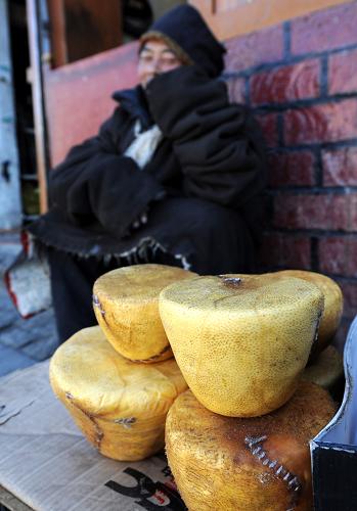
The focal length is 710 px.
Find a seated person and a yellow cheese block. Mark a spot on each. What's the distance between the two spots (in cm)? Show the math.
Seated person: pixel (158, 177), depth: about 189.3 cm
Yellow cheese block: pixel (241, 337), depth: about 108.5 cm
Gap in the image plane: about 36.9 cm
Depth gap = 189.3 - 108.5 = 80.8 cm
Distance = sqrt(gap in the image plane^2 + depth gap^2) = sqrt(36.9^2 + 80.8^2) = 88.8 cm
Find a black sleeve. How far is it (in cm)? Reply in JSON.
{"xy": [209, 136], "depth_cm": 174.6}
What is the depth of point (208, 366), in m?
1.110
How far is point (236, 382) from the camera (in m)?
1.106
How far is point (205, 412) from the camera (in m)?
1.161
